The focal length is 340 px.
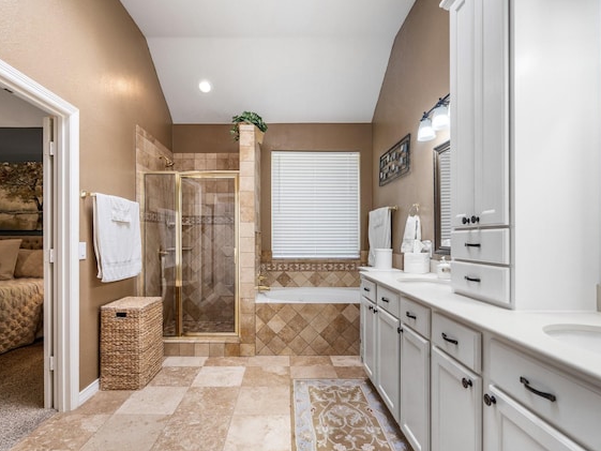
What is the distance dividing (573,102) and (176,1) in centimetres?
310

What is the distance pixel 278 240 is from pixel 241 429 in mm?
2617

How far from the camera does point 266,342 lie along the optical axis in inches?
129

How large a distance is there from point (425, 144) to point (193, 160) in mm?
2888

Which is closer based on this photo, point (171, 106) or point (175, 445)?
point (175, 445)

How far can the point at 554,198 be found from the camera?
1.33 m

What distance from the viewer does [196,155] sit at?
4314mm

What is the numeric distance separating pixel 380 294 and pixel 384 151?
6.95ft

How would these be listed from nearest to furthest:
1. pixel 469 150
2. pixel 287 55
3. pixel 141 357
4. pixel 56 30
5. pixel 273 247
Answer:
pixel 469 150, pixel 56 30, pixel 141 357, pixel 287 55, pixel 273 247

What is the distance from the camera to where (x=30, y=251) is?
3.71 metres

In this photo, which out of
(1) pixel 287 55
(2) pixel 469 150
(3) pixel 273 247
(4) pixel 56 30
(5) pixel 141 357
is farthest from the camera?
(3) pixel 273 247

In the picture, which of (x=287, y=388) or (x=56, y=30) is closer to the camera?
(x=56, y=30)

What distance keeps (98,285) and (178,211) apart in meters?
1.13

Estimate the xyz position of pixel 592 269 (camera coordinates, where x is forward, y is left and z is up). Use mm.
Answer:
(1338, -1114, -168)

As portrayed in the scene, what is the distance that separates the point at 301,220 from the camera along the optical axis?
174 inches

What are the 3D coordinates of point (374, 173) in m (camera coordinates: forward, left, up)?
(4.35, -0.94, 0.67)

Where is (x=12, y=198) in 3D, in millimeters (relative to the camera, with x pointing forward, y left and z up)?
(3882, 3473, 322)

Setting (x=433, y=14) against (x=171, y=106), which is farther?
(x=171, y=106)

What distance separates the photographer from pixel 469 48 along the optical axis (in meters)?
1.62

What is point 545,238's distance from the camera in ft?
4.36

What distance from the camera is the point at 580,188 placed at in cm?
134

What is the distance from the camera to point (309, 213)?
4421 millimetres

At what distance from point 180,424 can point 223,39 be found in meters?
3.45
